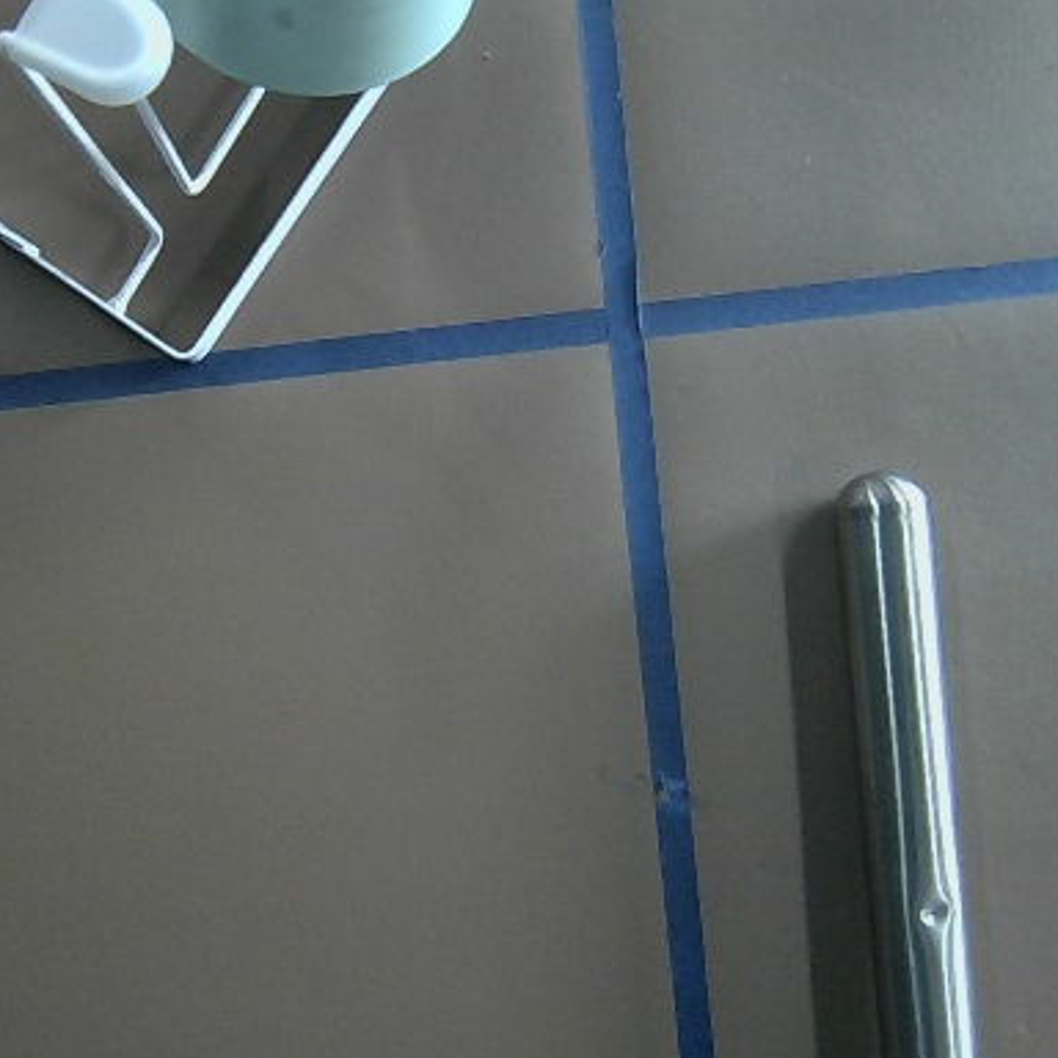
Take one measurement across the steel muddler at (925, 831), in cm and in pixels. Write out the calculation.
Real size: about 2.4 cm
Edges: (867, 835), (957, 829)
Size in pixels = sqrt((957 - 867)^2 + (835 - 829)^2) = 90 px
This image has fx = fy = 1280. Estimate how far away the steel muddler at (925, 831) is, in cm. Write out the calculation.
Depth = focal length * real size / size in pixels = 1280 * 2.4 / 90 = 34.1 cm
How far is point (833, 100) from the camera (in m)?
0.356
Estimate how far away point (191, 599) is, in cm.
37.0
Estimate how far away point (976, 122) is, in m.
0.355
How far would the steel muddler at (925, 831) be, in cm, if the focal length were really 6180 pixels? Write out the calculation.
Depth = focal length * real size / size in pixels = 6180 * 2.4 / 90 = 164.8 cm
